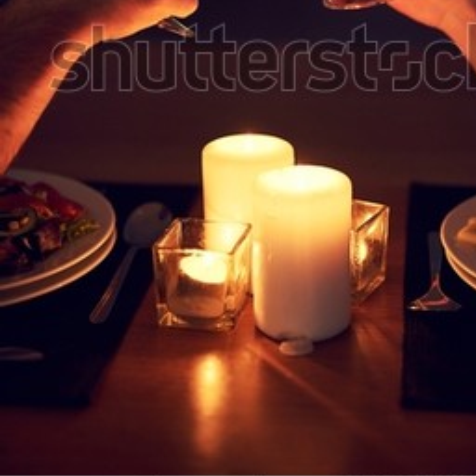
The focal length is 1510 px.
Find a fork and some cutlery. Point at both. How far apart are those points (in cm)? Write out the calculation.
Fork: pixel (436, 281), depth ≈ 111.7 cm
Cutlery: pixel (136, 240), depth ≈ 119.1 cm
Difference across the image ≈ 22.9 cm
Depth difference = 119.1 - 111.7 = 7.4 cm
Straight-line distance = √(difference across the image² + depth difference²) = √(22.9² + 7.4²) = 24.1 cm
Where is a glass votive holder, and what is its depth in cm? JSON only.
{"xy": [201, 274], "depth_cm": 105.2}
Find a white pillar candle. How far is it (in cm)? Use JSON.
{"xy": [302, 251], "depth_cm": 103.2}
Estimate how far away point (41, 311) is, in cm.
106.5
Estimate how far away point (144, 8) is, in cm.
119.9
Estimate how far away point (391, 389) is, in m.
0.978
